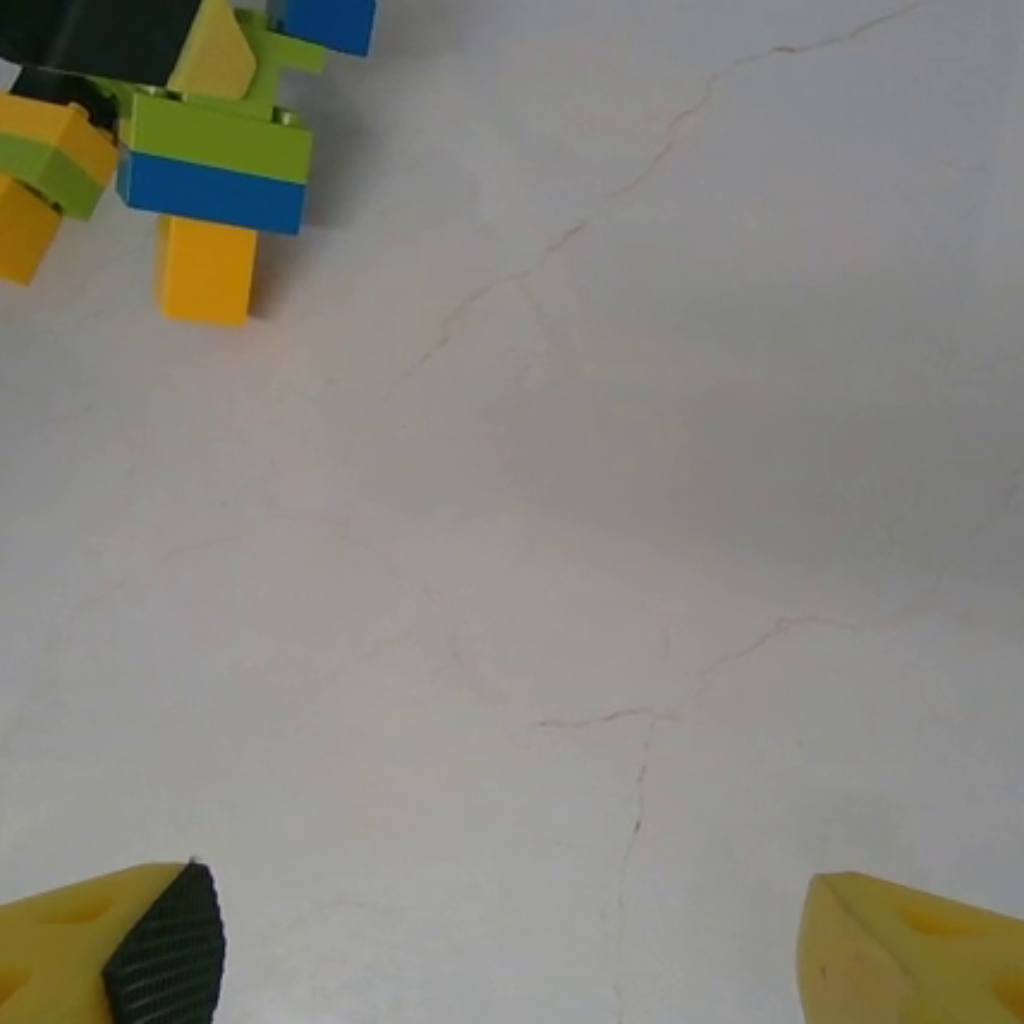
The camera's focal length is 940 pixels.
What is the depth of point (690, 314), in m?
0.322
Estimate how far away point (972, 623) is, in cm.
26.8
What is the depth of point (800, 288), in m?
0.311
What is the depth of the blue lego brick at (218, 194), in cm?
32.3
